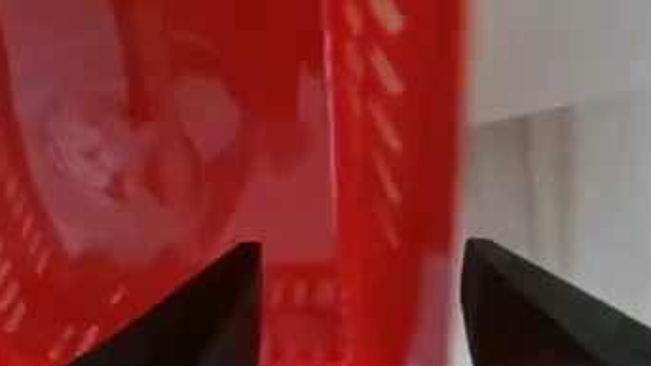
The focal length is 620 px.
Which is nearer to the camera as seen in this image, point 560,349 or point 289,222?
point 560,349

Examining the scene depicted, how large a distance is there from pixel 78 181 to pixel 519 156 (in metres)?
0.091

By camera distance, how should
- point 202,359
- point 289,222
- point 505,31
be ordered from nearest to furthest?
point 202,359 → point 505,31 → point 289,222

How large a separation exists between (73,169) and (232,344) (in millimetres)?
69

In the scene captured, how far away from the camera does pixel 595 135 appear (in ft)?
0.392

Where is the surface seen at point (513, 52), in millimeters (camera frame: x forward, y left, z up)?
(112, -34, 24)

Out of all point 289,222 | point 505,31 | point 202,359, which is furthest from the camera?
point 289,222

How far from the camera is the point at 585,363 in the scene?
0.071 meters

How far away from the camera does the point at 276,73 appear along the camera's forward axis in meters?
0.115

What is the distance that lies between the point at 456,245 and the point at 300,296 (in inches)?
1.43

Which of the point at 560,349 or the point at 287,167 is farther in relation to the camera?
the point at 287,167

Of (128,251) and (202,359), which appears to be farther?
(128,251)

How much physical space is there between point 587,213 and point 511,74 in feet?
0.119

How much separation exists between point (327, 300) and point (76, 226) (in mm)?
58

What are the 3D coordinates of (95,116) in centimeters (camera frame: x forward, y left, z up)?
(12.1, 4.6, 1.3)

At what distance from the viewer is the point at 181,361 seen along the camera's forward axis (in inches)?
2.50

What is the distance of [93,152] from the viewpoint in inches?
4.94

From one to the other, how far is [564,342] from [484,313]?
0.076 feet

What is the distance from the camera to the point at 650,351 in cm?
6.9

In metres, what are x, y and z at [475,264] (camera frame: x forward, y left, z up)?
(0.102, -0.024, -0.013)

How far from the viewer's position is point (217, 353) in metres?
0.070

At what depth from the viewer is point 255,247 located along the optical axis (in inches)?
3.91

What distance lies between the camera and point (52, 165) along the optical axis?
0.127 meters
